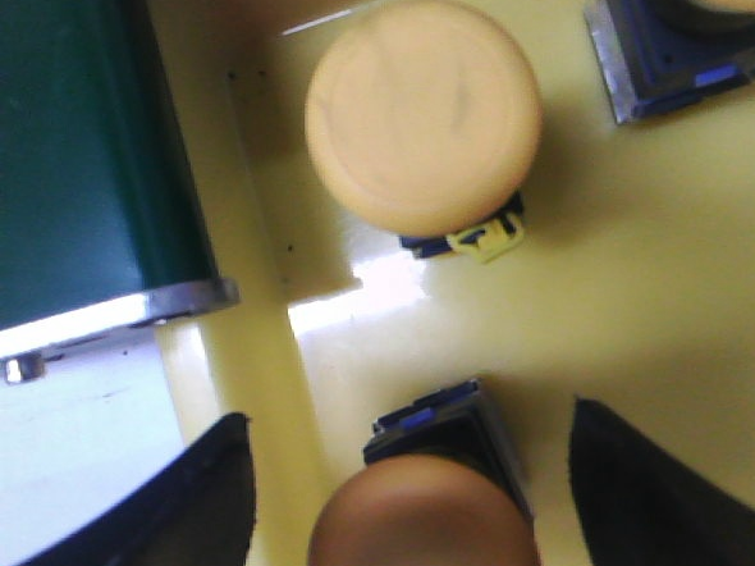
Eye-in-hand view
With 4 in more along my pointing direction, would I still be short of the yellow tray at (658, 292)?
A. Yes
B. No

B

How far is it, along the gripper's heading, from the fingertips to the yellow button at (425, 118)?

0.9 cm

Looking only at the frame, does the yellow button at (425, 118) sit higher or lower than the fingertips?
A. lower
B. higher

B

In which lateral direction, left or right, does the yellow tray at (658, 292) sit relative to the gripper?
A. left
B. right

B

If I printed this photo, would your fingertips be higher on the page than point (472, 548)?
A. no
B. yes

B

